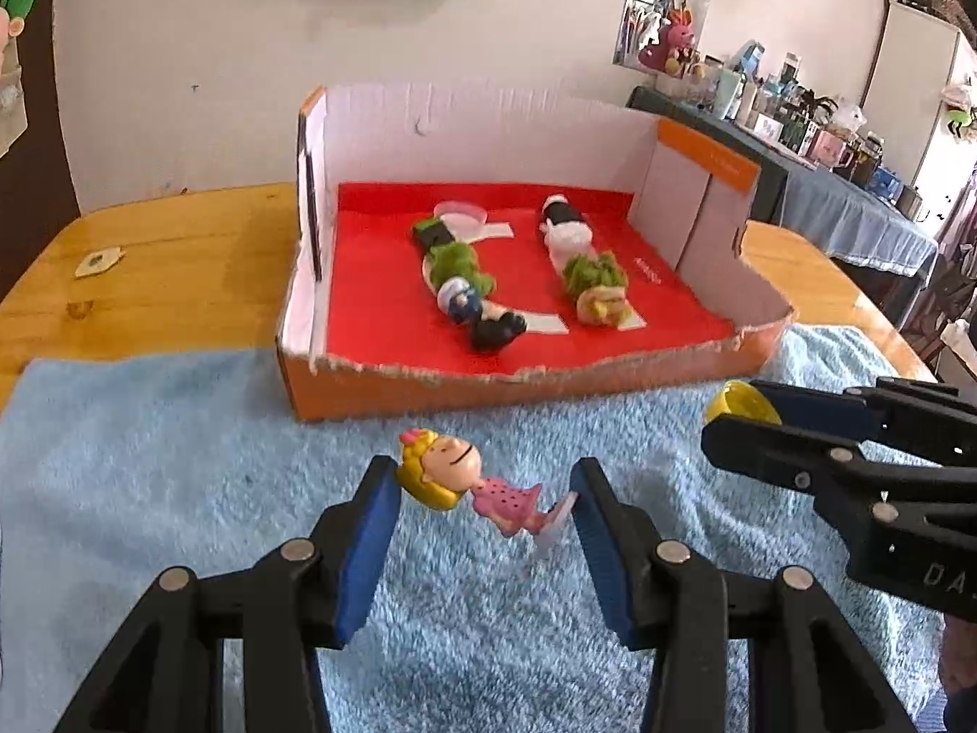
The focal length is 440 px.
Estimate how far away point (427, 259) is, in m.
0.277
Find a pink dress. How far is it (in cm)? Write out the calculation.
Position in the image: (498, 501)
Edges: (473, 502), (536, 512)
Size in the image = sqrt((536 - 473)^2 + (512 - 502)^2) = 64 px
Real size: about 1.8 cm
Distance from the camera = focal length * real size / size in the image = 440 * 1.8 / 64 = 12.4 cm
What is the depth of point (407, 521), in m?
0.155
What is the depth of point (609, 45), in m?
0.991
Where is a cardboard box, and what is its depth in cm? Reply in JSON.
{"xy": [689, 188], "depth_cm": 28.9}
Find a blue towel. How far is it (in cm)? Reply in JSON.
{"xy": [485, 673], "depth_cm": 11.7}
